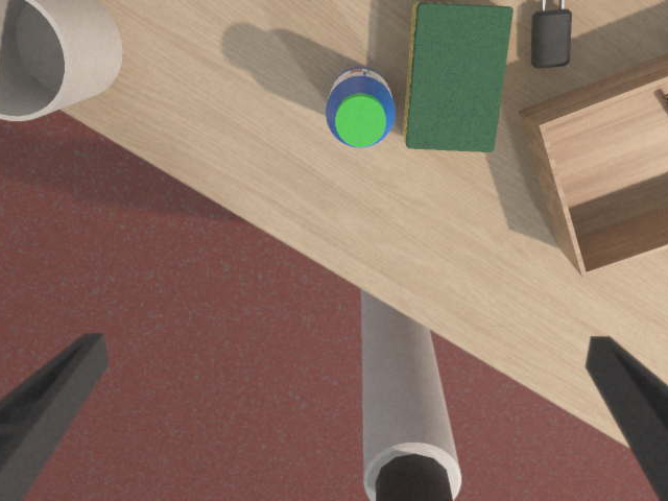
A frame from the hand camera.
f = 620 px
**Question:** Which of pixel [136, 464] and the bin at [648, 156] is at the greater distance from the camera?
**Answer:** pixel [136, 464]

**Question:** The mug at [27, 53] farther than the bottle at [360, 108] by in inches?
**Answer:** 3.3

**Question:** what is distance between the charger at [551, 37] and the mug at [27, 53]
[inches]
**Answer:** 14.5

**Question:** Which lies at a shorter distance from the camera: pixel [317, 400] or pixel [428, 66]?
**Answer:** pixel [428, 66]

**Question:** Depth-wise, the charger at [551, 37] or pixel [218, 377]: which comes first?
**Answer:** charger at [551, 37]

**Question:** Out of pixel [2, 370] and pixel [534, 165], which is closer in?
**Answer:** pixel [534, 165]

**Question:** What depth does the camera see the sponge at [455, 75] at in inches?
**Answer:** 16.1

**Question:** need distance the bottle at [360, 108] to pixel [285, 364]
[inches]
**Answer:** 42.1

